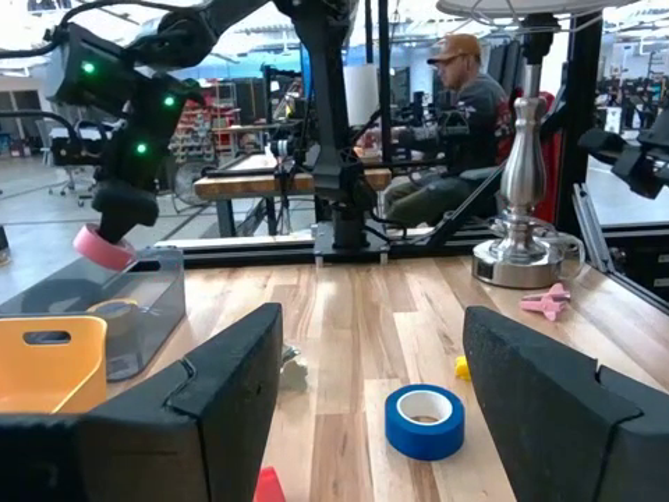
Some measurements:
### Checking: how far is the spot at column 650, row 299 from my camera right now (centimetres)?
59.6 centimetres.

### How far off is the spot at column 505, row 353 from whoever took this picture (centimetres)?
8.5 centimetres, roughly.

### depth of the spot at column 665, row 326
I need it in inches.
Estimated at 20.7 inches.

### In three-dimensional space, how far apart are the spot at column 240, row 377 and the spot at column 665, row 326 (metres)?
The distance is about 0.613 metres.

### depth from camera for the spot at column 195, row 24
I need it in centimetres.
Close to 49.0 centimetres.

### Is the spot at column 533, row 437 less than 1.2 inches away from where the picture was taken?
No

